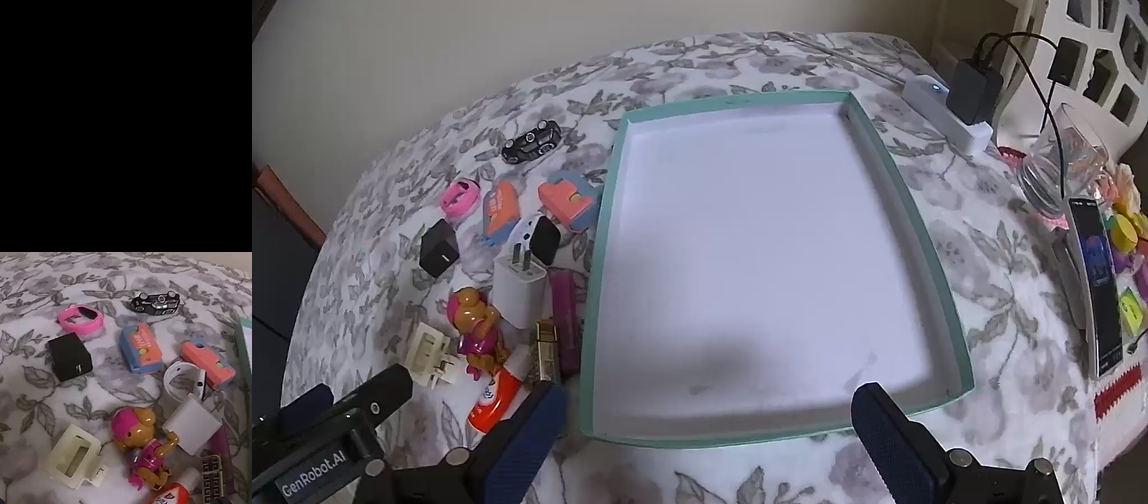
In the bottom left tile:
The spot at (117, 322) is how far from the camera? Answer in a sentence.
The spot at (117, 322) is at a depth of 34.6 cm.
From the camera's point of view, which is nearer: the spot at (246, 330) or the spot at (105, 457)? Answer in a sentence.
Between the spot at (246, 330) and the spot at (105, 457), the one more in the foreground is the spot at (105, 457).
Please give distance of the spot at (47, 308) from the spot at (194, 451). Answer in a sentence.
The estimated distance from the spot at (194, 451) to the spot at (47, 308) is 31.1 cm.
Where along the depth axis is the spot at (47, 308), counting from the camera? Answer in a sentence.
By my estimate, the spot at (47, 308) is 37.1 cm from the camera.
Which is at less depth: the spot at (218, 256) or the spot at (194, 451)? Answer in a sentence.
Comparing the spot at (218, 256) with the spot at (194, 451), the nearer to the camera is the spot at (194, 451).
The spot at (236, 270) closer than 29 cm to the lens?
No
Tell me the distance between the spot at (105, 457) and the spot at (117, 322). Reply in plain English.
Straight-line distance, the spot at (105, 457) to the spot at (117, 322): 20.3 cm.
